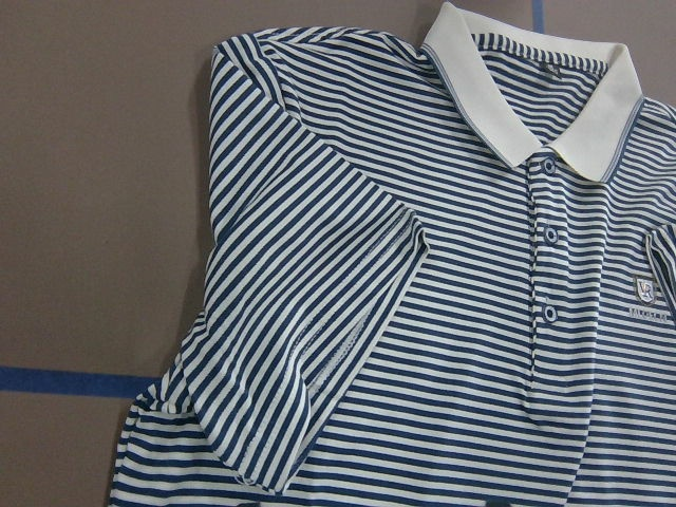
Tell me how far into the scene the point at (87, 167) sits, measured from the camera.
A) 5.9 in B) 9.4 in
B
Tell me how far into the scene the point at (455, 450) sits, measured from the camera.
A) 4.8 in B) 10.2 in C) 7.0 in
B
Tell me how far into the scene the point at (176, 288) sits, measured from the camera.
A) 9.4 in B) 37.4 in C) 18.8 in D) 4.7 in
A
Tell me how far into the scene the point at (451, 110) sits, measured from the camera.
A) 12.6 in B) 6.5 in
A
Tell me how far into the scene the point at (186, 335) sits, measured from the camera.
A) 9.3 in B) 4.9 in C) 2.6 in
A
